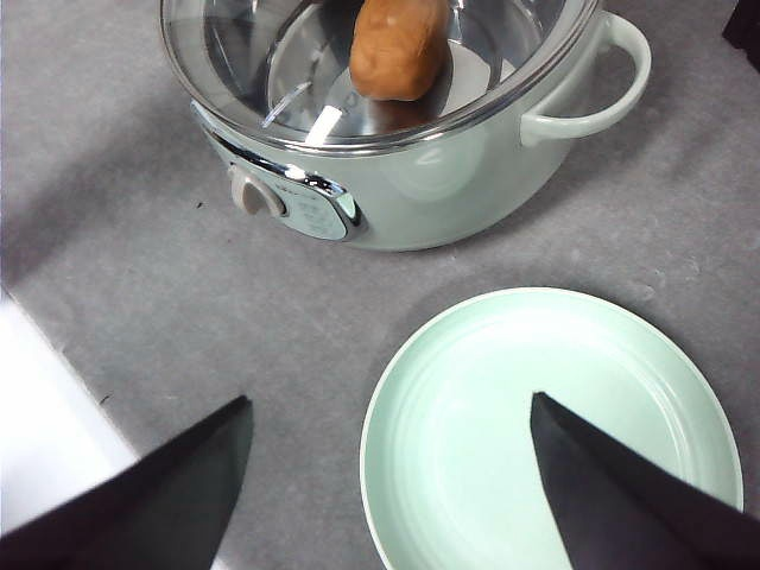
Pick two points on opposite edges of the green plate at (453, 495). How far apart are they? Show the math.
Physical span ≈ 19.6 cm
Edges: (361, 486), (700, 373)
Span in the image = sqrt((700 - 361)^2 + (486 - 373)^2) = 357 px
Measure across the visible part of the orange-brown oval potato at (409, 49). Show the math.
Physical span ≈ 6.0 cm
Edges: (352, 47), (446, 51)
Span in the image = sqrt((446 - 352)^2 + (51 - 47)^2) = 94 px
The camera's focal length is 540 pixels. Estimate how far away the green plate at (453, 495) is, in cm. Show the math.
Depth = focal length * physical span / span in the image = 540 * 19.6 / 357 = 29.6 cm
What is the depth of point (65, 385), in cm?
38.9
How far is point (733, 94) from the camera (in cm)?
37.0
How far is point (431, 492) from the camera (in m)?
0.318
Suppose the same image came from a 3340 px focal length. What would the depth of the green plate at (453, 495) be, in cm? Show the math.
Depth = focal length * physical span / span in the image = 3340 * 19.6 / 357 = 183.4 cm
